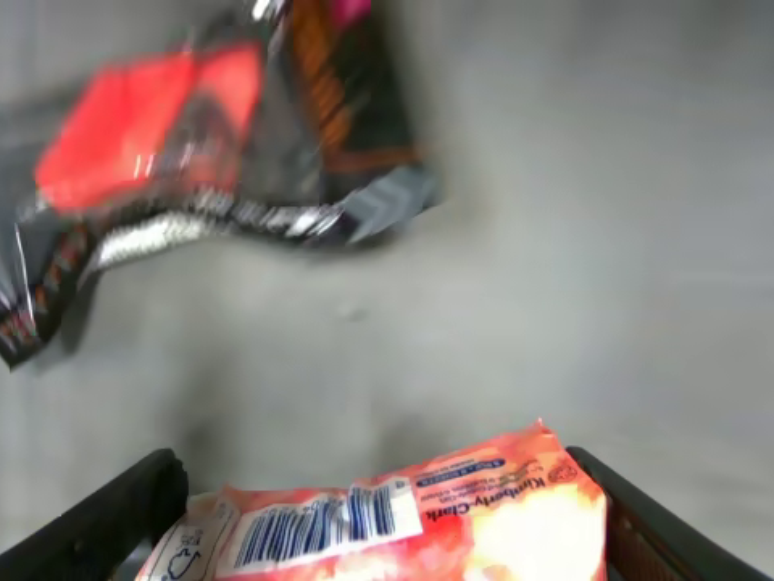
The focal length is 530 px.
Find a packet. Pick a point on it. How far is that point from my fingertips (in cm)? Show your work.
Where the fingertips would meet: pixel (366, 477), depth ≈ 9.5 cm
Packet: pixel (491, 515), depth ≈ 7.1 cm
Forward = object depth - fingertip depth = 7.1 - 9.5 = -2.4 cm
Right of the fingertips ≈ 1.7 cm
Down from the fingertips ≈ -0.3 cm
Distance = √(forward² + right² + down²) = √((-2.4)² + 1.7² + (-0.3)²) = 3.0 cm
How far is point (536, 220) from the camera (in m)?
0.172
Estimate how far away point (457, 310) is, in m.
0.171
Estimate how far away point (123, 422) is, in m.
0.161
